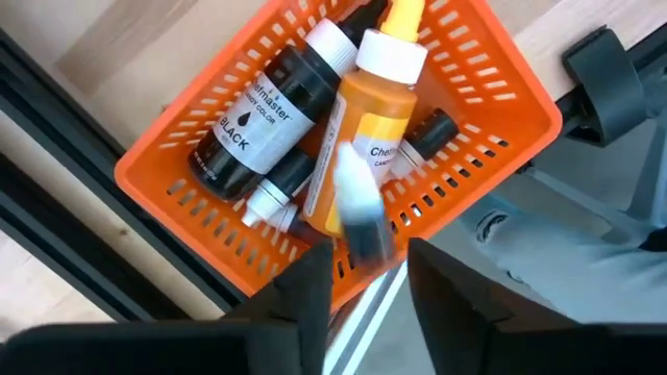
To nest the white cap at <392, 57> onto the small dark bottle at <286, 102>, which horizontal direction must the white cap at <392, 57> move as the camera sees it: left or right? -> left
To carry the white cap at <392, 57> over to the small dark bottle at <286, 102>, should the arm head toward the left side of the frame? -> yes
